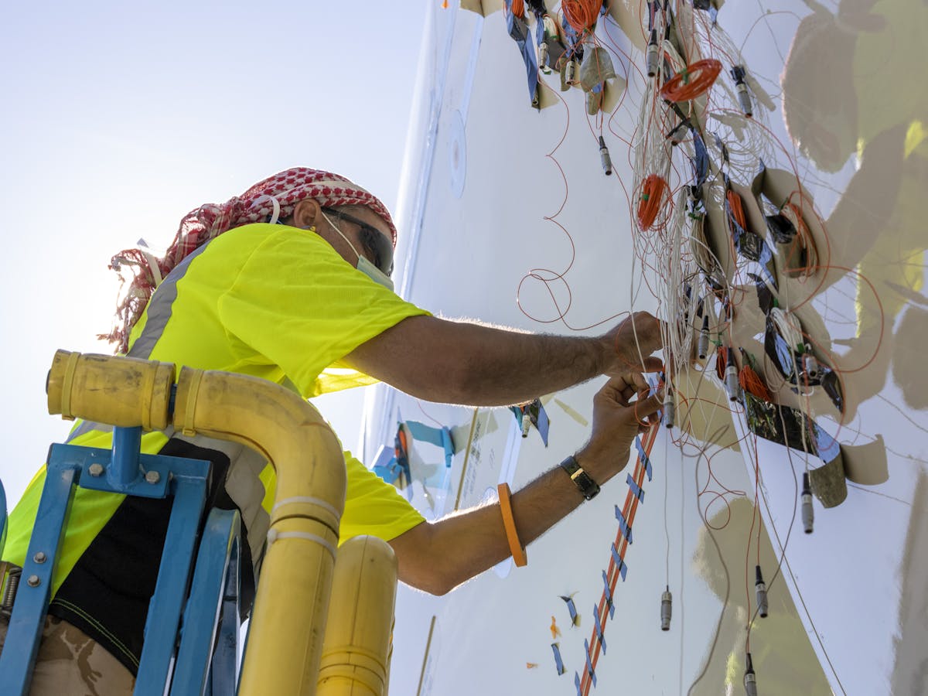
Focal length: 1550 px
distance from camera to the sunglasses? Tell me briefly.
7.0 feet.
Would you say the face mask at (365,261) sits under 10 feet away from the camera?
yes
From where this photo was taken, how far away is the orange silicone bracelet? Tell me briefly.
About 6.9 feet from the camera.
